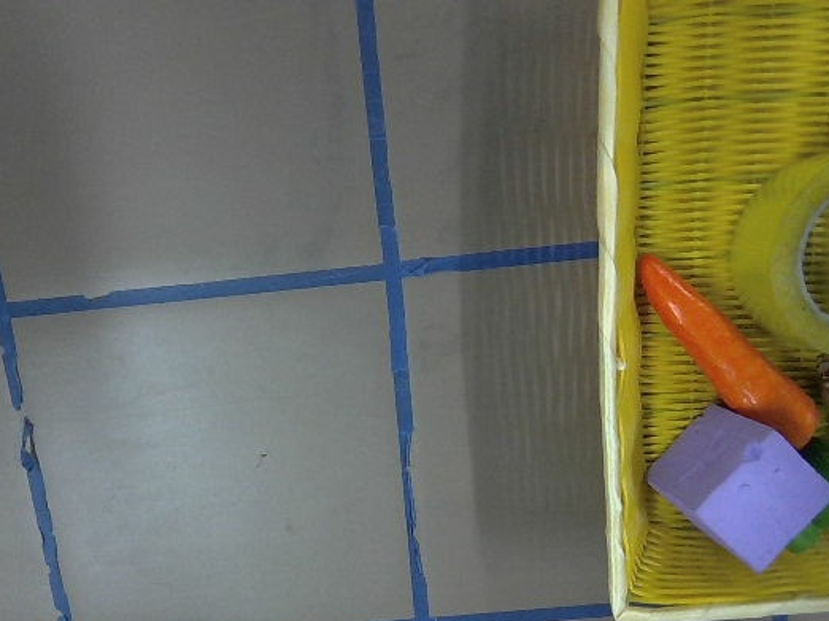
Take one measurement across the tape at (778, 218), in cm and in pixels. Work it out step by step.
Actual size ≈ 10.1 cm
Edge pixels: (803, 161), (803, 345)
Size in pixels = 345 - 161 = 184 px
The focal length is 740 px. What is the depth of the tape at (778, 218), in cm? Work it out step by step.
Distance from the camera = focal length * actual size / size in pixels = 740 * 10.1 / 184 = 40.6 cm
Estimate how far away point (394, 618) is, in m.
0.498
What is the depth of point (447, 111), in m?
0.421
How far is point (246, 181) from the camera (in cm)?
43.4
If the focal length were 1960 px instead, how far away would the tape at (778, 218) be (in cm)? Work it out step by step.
Distance from the camera = focal length * actual size / size in pixels = 1960 * 10.1 / 184 = 107.6 cm
